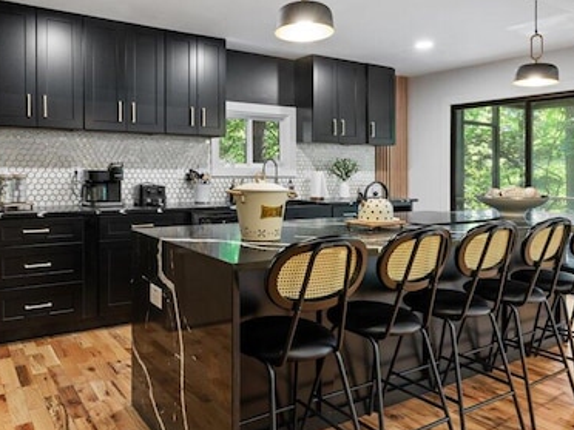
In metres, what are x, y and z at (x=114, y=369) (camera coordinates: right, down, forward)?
(-1.09, 0.97, 3.29)

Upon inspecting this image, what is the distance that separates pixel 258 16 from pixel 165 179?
1.77m

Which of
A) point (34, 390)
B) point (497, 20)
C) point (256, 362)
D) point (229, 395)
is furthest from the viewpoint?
point (497, 20)

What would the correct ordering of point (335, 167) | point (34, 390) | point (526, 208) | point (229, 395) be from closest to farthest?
point (229, 395), point (34, 390), point (526, 208), point (335, 167)

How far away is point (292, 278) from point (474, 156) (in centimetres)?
510

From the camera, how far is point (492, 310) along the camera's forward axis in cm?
271

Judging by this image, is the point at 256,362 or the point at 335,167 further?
the point at 335,167

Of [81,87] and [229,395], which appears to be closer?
[229,395]

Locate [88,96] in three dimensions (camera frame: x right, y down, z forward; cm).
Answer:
(-163, -98, 410)

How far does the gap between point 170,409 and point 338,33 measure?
3595 millimetres

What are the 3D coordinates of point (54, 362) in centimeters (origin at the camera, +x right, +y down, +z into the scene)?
(-152, 96, 337)

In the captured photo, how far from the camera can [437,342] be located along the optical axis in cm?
312

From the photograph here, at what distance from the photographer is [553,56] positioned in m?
5.43

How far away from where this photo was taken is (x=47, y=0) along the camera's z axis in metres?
3.64

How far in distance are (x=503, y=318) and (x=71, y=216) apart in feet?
10.1

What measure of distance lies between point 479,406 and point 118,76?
11.5 ft

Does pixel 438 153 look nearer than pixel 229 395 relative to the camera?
No

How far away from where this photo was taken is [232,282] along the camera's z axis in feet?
6.01

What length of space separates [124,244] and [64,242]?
0.46 meters

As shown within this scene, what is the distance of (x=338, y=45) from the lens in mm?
5149

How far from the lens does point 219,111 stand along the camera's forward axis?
15.8 ft

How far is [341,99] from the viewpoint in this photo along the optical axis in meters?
5.81

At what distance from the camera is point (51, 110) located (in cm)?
394
